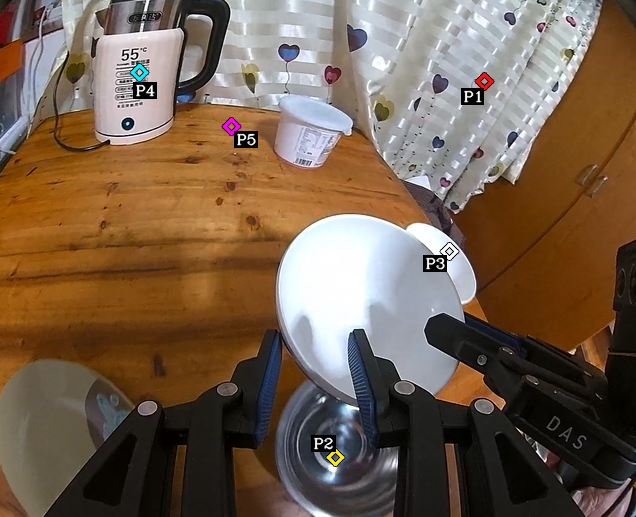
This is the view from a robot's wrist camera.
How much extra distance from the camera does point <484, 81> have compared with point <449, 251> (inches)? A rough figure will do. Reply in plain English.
Looks like 10 in.
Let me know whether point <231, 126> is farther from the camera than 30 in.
no
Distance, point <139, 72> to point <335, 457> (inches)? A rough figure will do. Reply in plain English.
Just about 19 in.
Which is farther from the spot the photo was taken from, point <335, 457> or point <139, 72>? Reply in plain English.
The more distant is point <139, 72>.
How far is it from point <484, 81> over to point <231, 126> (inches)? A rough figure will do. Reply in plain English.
30 in or so.
